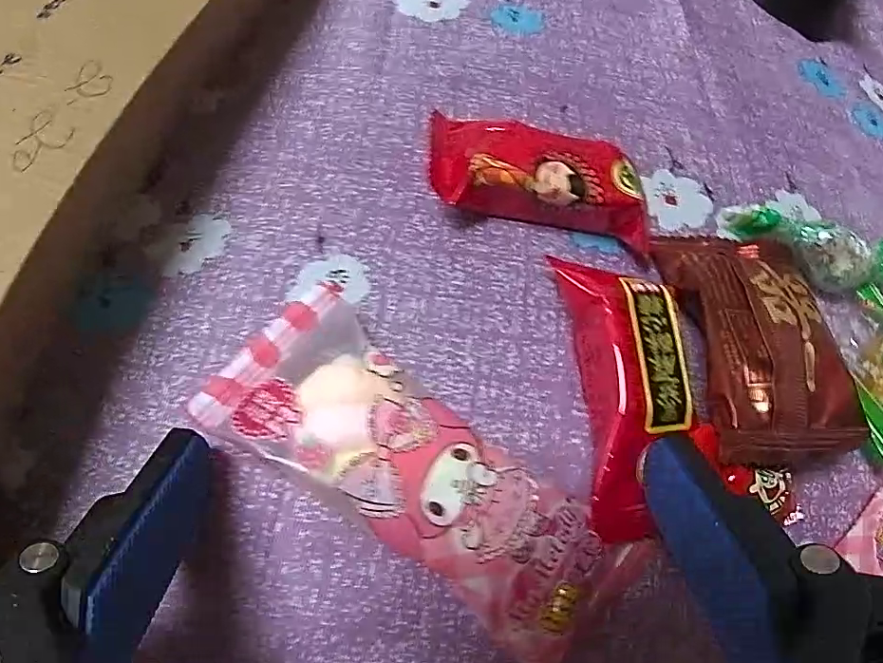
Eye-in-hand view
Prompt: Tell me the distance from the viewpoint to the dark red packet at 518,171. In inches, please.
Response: I'd say 5.6 in.

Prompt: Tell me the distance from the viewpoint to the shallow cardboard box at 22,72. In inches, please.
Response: I'd say 6.5 in.

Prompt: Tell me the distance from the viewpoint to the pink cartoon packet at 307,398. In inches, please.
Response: I'd say 4.4 in.

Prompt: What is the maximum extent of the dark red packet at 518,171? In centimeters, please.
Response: Roughly 5.8 cm at its longest.

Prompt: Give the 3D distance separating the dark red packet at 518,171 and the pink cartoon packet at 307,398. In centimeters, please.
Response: Estimated: 7.5 cm.

